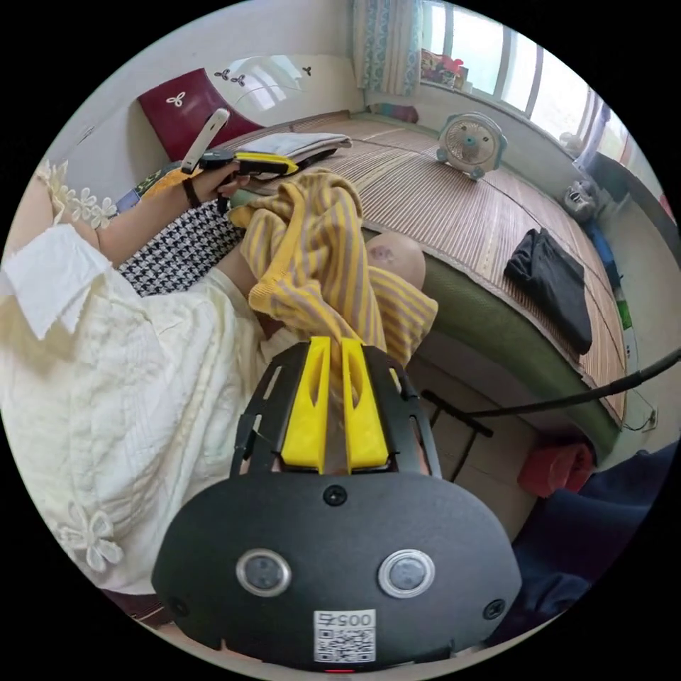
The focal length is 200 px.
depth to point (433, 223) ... 446 millimetres
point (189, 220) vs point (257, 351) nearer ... Point (257, 351)
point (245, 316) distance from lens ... 320 millimetres
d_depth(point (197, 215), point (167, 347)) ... 265 millimetres
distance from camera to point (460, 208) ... 481 millimetres
